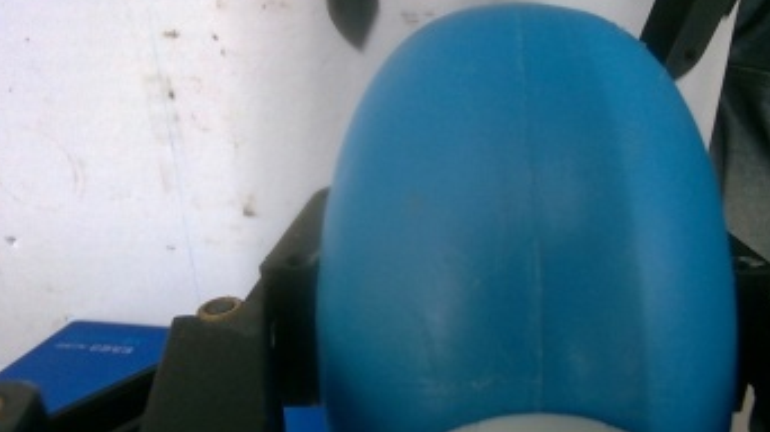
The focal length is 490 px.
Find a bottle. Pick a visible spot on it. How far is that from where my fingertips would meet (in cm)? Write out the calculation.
Where the fingertips would meet: at (487, 233), depth ≈ 11.4 cm
Bottle: at (518, 235), depth ≈ 6.3 cm
Ahead = object depth - fingertip depth = 6.3 - 11.4 = -5.1 cm
Right of the fingertips ≈ 0.0 cm
Down from the fingertips ≈ -0.3 cm
Total distance = sqrt(ahead^2 + right^2 + down^2) = sqrt((-5.1)^2 + 0.0^2 + (-0.3)^2) = 5.1 cm
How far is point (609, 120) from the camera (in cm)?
6.8
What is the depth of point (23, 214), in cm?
29.5
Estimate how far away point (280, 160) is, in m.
0.275
